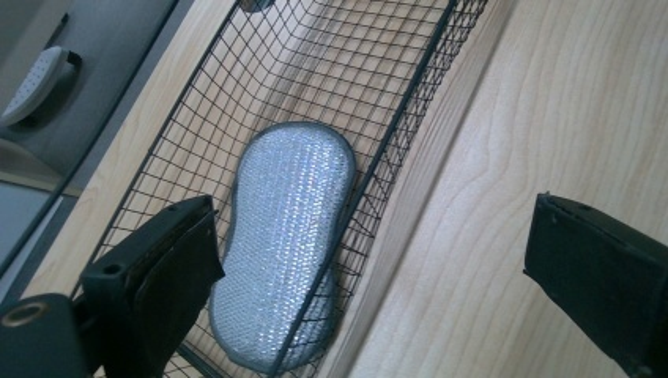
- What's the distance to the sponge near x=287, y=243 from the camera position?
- 231 millimeters.
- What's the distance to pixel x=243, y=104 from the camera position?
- 304 millimeters.
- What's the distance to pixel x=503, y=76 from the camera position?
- 230 millimeters.
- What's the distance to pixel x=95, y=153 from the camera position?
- 1292 millimeters.
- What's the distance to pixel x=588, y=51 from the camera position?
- 216 millimeters.
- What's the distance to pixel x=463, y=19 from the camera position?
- 247 millimeters.
